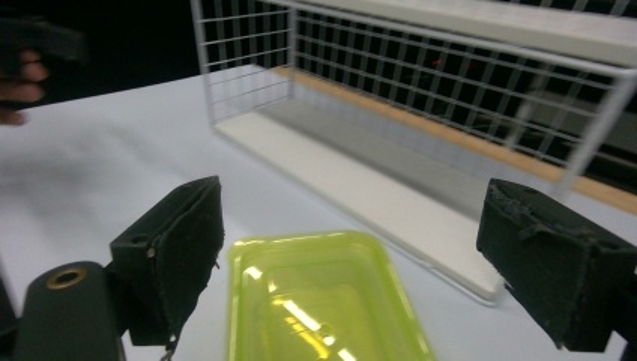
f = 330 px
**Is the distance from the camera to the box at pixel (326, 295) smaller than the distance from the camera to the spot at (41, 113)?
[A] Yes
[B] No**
A

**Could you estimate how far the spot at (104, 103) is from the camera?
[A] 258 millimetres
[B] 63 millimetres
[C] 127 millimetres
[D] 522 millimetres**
D

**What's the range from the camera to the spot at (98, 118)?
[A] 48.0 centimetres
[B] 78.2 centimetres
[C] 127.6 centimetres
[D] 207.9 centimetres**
A

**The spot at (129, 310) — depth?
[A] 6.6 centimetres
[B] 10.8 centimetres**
A

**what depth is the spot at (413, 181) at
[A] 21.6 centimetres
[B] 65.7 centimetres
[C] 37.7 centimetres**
C

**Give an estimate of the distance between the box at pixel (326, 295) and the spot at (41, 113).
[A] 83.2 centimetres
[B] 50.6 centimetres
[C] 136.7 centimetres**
B

